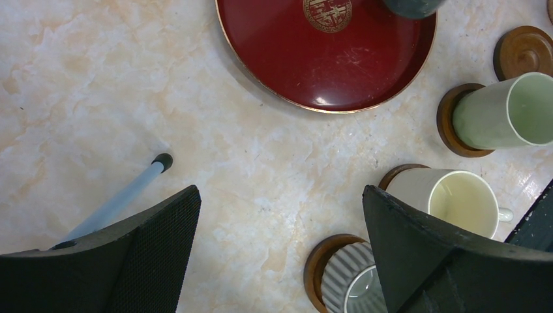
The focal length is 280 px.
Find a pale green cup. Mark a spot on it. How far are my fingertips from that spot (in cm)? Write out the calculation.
Where the fingertips would meet: pixel (281, 193), depth ≈ 14.9 cm
Pale green cup: pixel (503, 114), depth ≈ 32.0 cm
Forward = object depth - fingertip depth = 32.0 - 14.9 = 17.1 cm
Right of the fingertips ≈ 25.6 cm
Down from the fingertips ≈ -6.8 cm
Distance = sqrt(forward^2 + right^2 + down^2) = sqrt(17.1^2 + 25.6^2 + (-6.8)^2) = 31.5 cm
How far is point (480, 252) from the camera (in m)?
0.065
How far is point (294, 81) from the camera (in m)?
0.371
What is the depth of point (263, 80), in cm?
36.3
